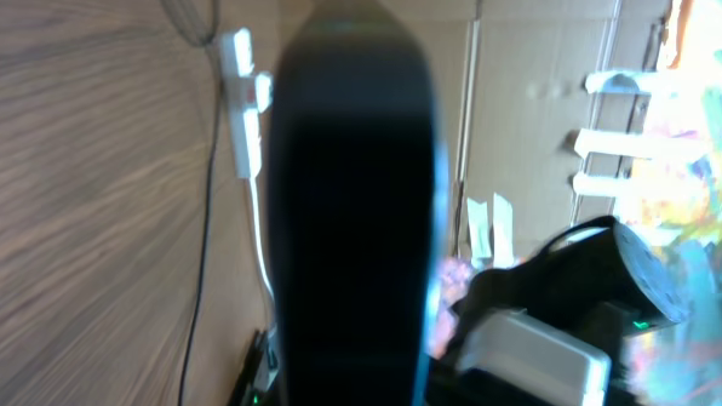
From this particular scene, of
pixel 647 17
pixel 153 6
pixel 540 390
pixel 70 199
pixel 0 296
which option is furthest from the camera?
pixel 647 17

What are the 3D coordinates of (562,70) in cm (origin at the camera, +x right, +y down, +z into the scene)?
(46.2, -30.3, 90.6)

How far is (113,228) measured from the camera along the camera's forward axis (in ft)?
0.98

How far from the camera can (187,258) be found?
0.42 metres

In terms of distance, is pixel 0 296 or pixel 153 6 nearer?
pixel 0 296

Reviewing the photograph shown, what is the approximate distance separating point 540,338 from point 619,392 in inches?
1.24

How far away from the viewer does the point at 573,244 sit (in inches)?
9.40

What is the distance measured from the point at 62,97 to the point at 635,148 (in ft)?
3.71

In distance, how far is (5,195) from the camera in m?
0.21

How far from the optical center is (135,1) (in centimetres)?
32.7

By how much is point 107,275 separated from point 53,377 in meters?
0.07

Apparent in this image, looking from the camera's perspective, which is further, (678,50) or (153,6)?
(678,50)

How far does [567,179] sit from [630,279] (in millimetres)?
896

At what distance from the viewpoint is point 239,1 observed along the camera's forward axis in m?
0.59

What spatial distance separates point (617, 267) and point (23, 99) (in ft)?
1.13

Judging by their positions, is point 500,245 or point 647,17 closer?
point 647,17

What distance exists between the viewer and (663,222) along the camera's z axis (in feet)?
3.44

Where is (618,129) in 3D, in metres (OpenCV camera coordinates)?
(0.620, -0.178, 0.954)

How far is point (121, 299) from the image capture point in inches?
12.15

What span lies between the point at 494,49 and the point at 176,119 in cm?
74.4

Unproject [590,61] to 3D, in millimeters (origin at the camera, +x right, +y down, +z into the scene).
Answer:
(521, -322, 897)

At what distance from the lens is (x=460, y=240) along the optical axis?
107.9 cm

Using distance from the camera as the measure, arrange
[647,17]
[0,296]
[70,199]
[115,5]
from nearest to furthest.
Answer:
[0,296] < [70,199] < [115,5] < [647,17]
